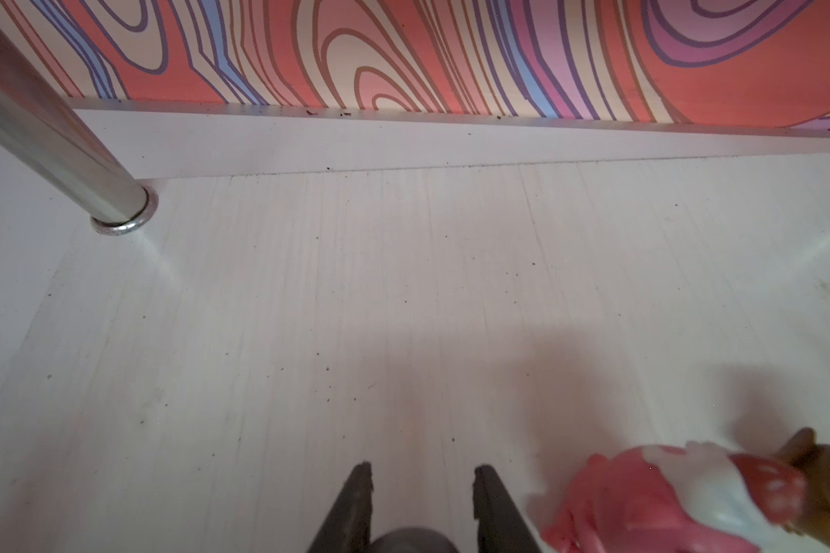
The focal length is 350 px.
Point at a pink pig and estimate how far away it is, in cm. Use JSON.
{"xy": [670, 517], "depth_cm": 7.9}
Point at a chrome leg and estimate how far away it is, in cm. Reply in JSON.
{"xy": [21, 103], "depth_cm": 12.6}
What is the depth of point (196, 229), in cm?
17.6
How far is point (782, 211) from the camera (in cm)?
19.7
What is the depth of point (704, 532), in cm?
7.6
